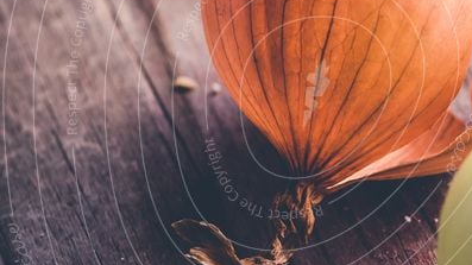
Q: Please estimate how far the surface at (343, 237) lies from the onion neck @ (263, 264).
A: 22 mm
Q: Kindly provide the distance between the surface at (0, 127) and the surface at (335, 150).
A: 84 mm
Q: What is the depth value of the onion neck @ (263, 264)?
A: 319 mm
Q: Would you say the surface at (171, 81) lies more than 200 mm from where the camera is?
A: yes
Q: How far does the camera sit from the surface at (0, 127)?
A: 352 mm
